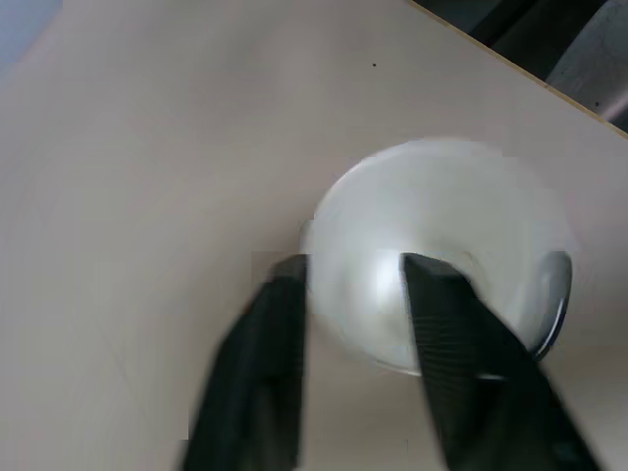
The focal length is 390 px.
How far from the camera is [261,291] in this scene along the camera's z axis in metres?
0.084

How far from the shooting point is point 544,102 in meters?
0.252

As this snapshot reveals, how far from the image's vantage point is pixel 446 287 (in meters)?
0.079

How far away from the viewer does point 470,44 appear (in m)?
0.279

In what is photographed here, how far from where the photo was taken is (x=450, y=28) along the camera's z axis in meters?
0.286
